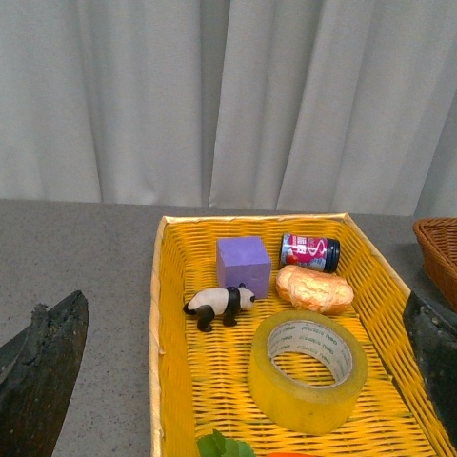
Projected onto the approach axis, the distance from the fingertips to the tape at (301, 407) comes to 13 cm.
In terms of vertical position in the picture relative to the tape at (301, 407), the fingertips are further up.
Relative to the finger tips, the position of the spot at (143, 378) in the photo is lower.
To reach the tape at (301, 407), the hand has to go right.
